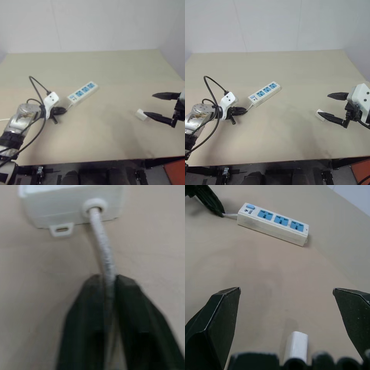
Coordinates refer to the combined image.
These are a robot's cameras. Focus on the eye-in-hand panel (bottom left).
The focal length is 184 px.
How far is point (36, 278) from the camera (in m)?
0.115
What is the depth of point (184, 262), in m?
0.114
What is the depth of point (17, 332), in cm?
10.3
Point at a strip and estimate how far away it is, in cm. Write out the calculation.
Position in the image: (71, 192)
Edges: (18, 191), (123, 191)
Size in pixels = 123 - 18 = 105 px
Real size ≈ 6.0 cm
Distance from the camera = focal length * real size / size in pixels = 184 * 6.0 / 105 = 10.5 cm
